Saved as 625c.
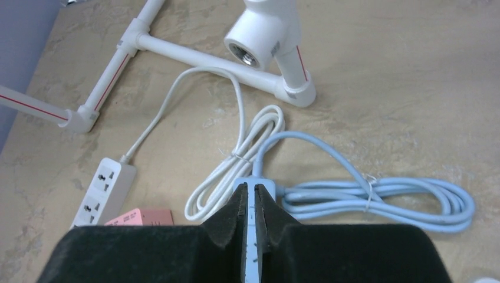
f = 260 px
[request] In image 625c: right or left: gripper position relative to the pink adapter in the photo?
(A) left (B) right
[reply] (B)
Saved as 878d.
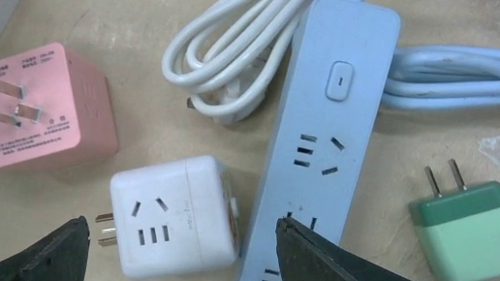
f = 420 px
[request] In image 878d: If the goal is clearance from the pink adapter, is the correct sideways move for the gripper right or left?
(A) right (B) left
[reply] (A)
